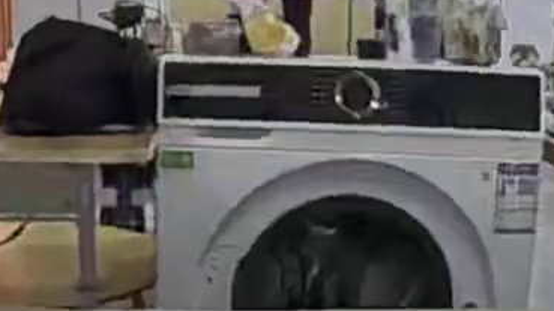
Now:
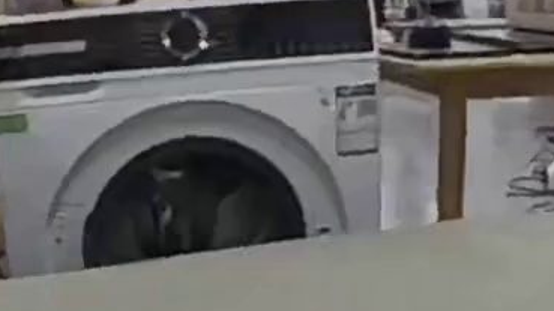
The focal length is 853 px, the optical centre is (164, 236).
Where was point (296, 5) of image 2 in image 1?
[468, 76]
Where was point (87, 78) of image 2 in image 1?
[258, 125]
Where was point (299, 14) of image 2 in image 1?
[470, 86]
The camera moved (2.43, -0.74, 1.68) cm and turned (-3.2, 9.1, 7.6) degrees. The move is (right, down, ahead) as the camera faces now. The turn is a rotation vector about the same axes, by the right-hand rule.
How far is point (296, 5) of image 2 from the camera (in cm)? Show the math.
Same point in image 1: (468, 76)
Lens distortion: too large to triangulate
Depth by eye ≈ 121.2 cm
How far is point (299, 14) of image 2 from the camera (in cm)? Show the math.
Same point in image 1: (470, 86)
Lens distortion: too large to triangulate
Depth by eye ≈ 121.4 cm
